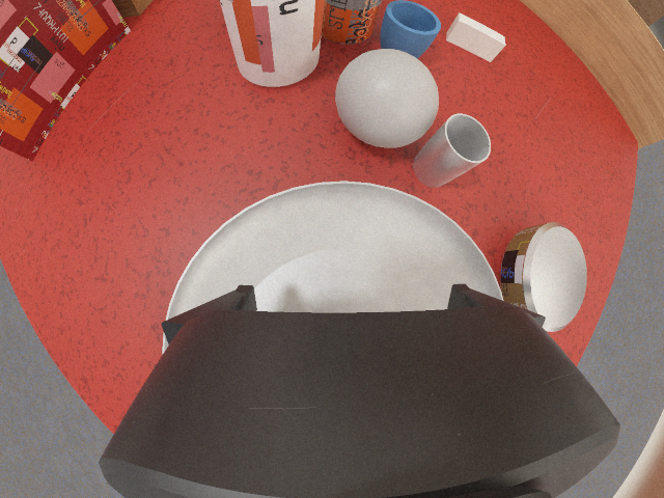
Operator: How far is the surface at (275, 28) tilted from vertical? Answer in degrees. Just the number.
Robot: 0
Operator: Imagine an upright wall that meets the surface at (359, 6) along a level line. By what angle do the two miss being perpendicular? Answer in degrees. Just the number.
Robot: 90
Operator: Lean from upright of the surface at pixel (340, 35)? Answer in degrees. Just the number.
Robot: 0
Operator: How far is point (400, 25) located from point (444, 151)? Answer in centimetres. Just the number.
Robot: 11.4
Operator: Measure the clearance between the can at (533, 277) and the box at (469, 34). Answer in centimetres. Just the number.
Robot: 17.5
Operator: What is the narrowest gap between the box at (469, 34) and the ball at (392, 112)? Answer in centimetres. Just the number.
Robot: 10.7
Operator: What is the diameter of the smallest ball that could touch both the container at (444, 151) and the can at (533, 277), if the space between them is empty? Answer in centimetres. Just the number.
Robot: 7.0
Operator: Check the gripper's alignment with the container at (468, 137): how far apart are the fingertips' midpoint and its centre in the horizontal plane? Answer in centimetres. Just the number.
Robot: 11.2
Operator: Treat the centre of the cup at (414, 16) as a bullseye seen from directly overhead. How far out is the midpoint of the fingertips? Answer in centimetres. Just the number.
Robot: 21.8
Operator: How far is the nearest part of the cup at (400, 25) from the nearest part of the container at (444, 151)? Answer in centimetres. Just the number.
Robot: 8.3
